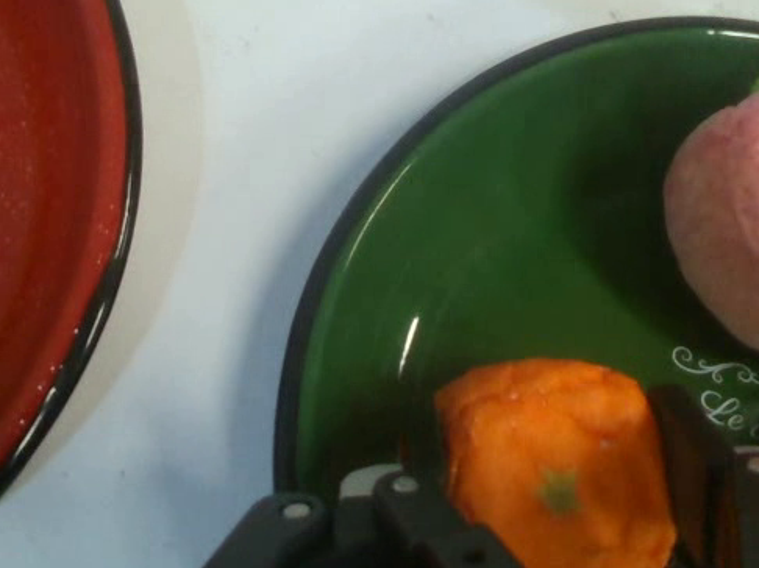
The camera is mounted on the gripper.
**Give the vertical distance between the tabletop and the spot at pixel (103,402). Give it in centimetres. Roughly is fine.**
0

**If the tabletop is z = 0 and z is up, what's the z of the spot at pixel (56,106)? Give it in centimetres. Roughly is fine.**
2

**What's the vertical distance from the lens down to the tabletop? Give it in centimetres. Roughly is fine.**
24

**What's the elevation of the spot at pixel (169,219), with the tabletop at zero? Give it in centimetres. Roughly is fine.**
0

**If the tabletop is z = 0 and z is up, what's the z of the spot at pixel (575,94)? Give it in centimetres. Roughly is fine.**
2

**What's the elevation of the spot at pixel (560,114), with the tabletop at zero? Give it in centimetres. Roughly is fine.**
2

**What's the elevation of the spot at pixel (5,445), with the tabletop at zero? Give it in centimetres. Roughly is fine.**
4

